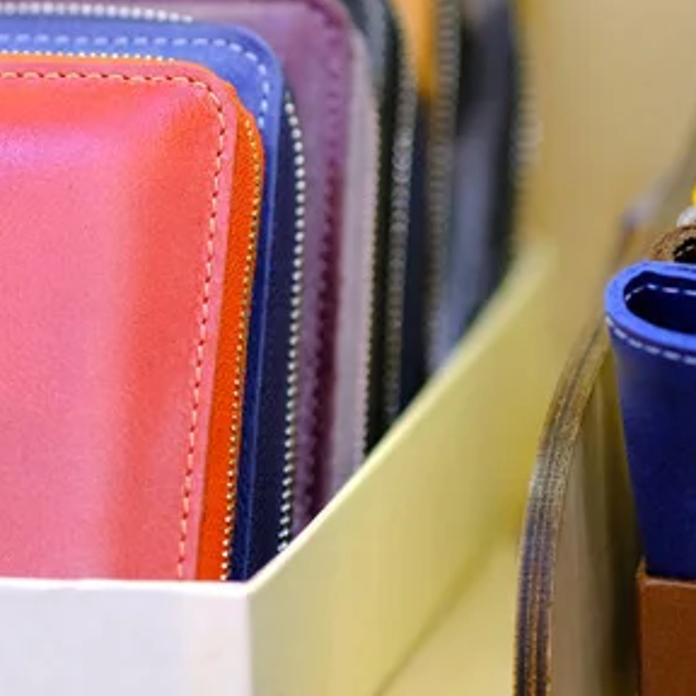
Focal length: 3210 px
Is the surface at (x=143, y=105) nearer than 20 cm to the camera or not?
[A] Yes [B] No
[B]

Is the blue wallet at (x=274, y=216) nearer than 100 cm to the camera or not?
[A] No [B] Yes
[B]

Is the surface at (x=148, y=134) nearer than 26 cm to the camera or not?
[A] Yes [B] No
[B]

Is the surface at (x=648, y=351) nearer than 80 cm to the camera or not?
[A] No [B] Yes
[B]

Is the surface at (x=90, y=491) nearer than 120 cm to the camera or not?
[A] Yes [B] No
[A]

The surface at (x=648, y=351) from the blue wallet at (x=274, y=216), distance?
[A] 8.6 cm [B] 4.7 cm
[A]

